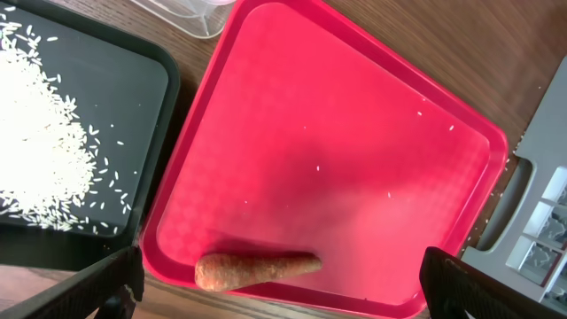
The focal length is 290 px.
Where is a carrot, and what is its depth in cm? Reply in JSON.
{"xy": [258, 269], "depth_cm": 29.0}
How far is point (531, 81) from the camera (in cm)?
38.9
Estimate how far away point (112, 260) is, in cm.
8.0
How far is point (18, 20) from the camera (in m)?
0.201
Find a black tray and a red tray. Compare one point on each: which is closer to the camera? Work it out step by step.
Black tray: pixel (125, 71), depth ≈ 23.0 cm
Red tray: pixel (354, 133), depth ≈ 31.4 cm
Comparison: 23.0 < 31.4
Answer: black tray
